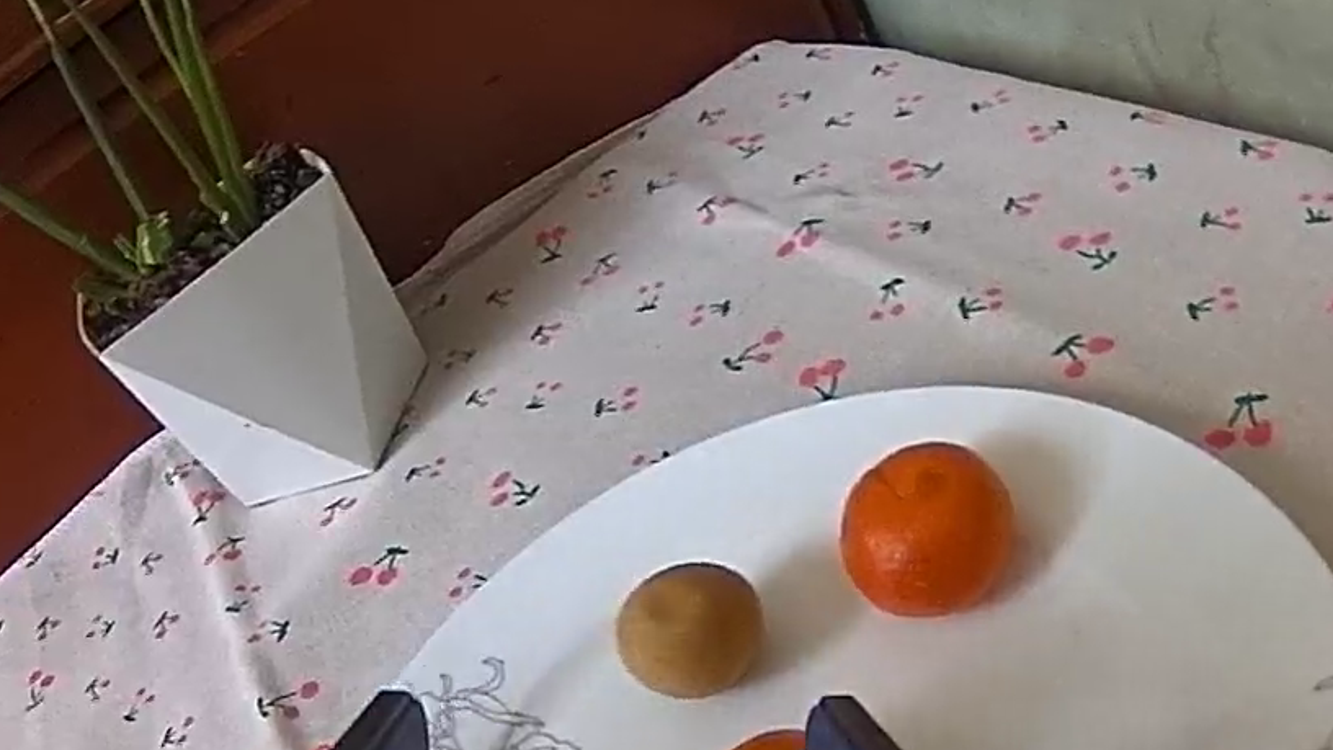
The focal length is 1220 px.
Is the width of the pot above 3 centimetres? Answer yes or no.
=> yes
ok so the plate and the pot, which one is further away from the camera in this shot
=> the pot
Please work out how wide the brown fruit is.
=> 2.9 centimetres
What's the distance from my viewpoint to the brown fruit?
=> 23.0 centimetres
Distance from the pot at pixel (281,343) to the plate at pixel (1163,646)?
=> 25.3 centimetres
